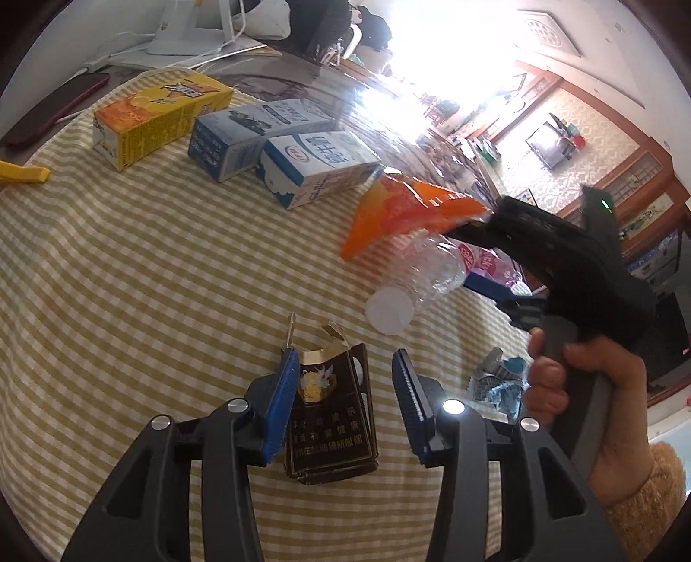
> Is the point at <495, 97> at a shallower depth than the point at <246, 236>? Write 1 for yes and 0 for no.
0
> depth of the point at <461, 180>
Answer in cm.
about 50.5cm
> Which lies at the greater depth: the point at <272, 122> or the point at <294, 458>?
the point at <272, 122>
> Depth reading at the point at <507, 115>, in cm?
about 287.6cm
> Say the depth of the point at <226, 485>. Answer in cm.
about 4.5cm
> Measure the straight-line distance from the point at <246, 236> to the point at <495, 97>. Answer in cm.
about 532.6cm
> Please compute the straight-line distance between the point at <226, 485> and the point at <294, 458>. Answer in cm.
about 6.3cm
